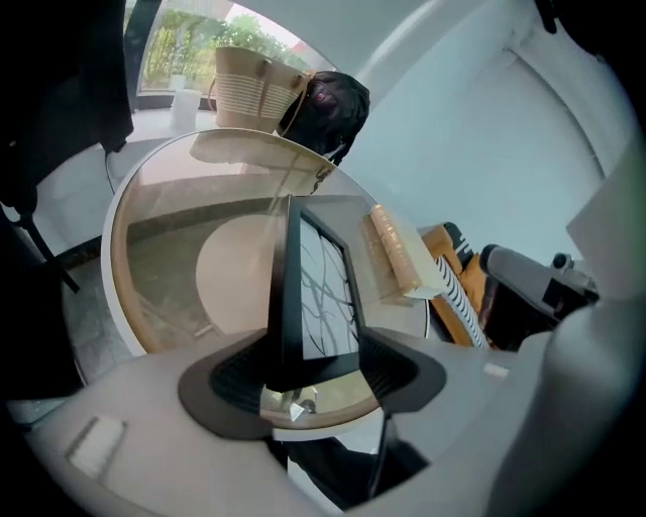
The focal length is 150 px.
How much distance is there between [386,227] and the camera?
0.314 meters

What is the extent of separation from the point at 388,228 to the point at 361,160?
106.5 cm

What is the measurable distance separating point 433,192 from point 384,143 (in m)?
0.716

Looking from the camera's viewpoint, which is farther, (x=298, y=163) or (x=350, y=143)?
(x=350, y=143)

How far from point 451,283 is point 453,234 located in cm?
55.3

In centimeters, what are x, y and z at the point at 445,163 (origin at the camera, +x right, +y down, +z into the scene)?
(117.2, -89.0, 108.6)

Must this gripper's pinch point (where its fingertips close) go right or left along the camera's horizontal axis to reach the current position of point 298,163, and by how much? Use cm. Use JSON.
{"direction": "left", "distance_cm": 8.5}

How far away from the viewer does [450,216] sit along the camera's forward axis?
49.02 inches

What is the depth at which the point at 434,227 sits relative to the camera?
1.377 meters

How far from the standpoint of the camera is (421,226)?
1465mm

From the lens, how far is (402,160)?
1311mm

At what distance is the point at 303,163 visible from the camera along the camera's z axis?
436 millimetres

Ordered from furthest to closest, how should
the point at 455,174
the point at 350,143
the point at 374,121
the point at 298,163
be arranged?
the point at 455,174, the point at 374,121, the point at 350,143, the point at 298,163

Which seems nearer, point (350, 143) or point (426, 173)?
point (350, 143)

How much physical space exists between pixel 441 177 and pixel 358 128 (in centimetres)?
124.4

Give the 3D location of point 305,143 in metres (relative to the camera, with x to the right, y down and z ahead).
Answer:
(-0.072, -0.457, 0.536)

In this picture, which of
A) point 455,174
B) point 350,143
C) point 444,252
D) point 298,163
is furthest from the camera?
point 455,174

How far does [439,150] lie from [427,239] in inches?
35.61

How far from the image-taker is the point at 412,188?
1.374 m

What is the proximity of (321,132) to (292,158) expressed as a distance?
7.78 inches

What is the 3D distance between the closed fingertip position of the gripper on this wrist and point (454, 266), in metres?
1.581

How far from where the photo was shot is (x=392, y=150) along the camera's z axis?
1.202 m

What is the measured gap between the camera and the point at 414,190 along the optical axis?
53.95 inches

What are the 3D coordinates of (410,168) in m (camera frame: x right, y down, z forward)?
(0.889, -0.896, 1.301)

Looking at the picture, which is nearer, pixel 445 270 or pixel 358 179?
pixel 445 270

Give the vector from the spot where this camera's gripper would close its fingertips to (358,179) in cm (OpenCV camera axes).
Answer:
(33.4, -78.7, 123.3)
